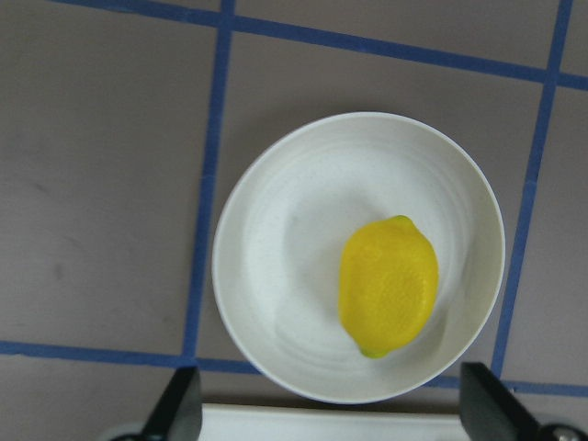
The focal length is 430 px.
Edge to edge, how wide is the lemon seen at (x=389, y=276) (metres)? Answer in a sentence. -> The breadth of the lemon seen at (x=389, y=276) is about 0.059 meters.
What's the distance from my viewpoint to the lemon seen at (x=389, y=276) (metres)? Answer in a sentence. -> The lemon seen at (x=389, y=276) sits 0.256 meters from the camera.
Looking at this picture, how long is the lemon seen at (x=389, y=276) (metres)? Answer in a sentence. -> The estimate for the length of the lemon seen at (x=389, y=276) is 0.087 meters.
